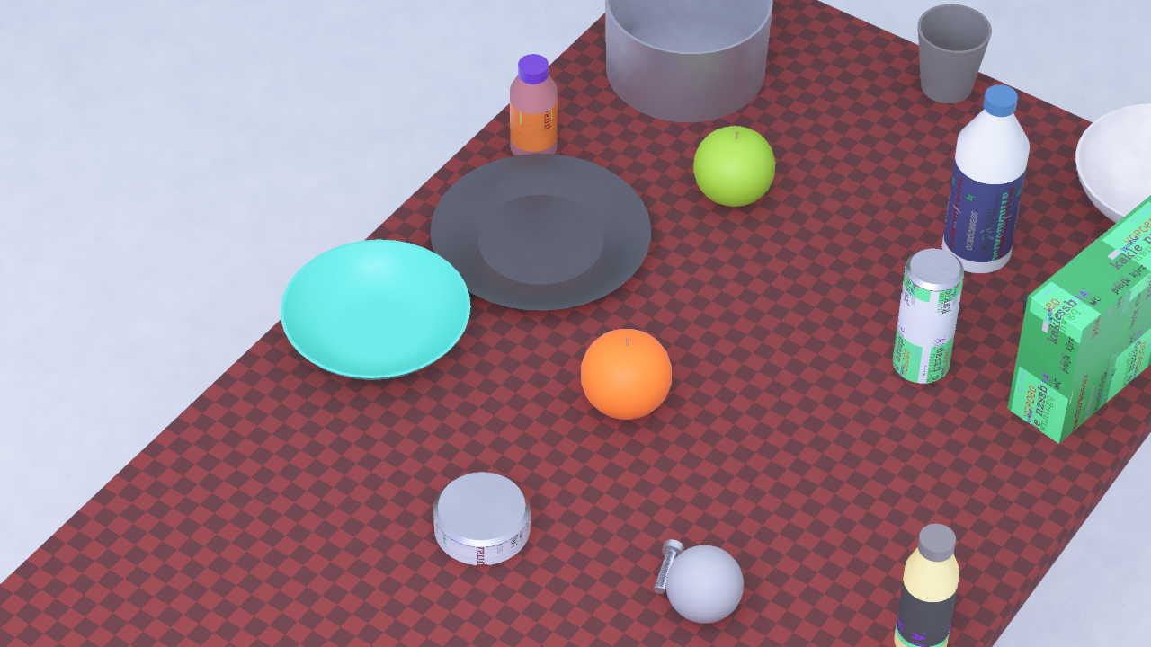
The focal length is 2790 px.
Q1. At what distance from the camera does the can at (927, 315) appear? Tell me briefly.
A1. 2.52 metres from the camera.

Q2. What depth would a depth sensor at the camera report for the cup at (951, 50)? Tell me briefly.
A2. Approximately 2.80 metres.

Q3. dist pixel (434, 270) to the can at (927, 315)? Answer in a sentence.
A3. It comes to 0.47 metres.

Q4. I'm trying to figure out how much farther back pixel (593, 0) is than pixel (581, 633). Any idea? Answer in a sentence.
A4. The gap is 1.79 metres.

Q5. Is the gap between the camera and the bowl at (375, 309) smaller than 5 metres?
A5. yes

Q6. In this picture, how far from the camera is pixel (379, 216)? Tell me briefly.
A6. 3.88 metres, roughly.

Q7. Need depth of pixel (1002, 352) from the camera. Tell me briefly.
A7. About 2.62 metres.

